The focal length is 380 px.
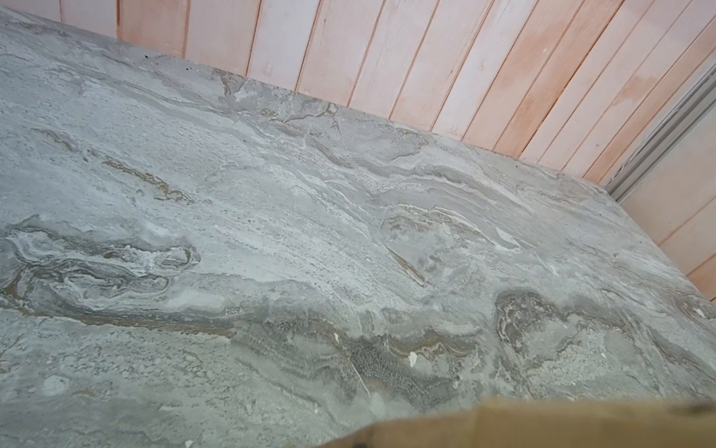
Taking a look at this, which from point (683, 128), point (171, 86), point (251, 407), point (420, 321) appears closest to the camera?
point (251, 407)

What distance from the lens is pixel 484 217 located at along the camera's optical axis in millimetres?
493

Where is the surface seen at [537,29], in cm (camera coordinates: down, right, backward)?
(-26.4, 26.4, -56.5)

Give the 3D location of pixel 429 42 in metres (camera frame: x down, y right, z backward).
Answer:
(-0.232, 0.100, -0.539)

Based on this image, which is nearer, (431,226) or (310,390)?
(310,390)

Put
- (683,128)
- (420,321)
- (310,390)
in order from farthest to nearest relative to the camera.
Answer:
1. (683,128)
2. (420,321)
3. (310,390)

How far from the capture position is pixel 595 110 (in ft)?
2.258

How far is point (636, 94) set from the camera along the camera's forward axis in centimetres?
68.9

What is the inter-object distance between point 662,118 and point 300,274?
0.809m

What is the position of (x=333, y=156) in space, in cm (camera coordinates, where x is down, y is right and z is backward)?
(-7.1, -2.7, -45.0)

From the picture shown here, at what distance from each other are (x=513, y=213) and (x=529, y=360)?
0.240 m

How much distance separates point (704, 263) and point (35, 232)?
36.85 inches

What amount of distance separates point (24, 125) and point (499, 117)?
603mm

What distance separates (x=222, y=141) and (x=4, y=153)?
0.158m

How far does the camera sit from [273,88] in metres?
0.506

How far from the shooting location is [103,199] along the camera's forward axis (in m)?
0.286

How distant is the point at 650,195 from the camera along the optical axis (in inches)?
30.07

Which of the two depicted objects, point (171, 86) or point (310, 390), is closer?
point (310, 390)

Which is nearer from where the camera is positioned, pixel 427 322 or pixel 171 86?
pixel 427 322

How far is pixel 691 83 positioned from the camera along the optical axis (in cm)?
70.1

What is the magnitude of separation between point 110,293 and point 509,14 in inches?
22.29

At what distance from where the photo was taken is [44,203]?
266 mm

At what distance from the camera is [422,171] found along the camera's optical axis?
1.677ft
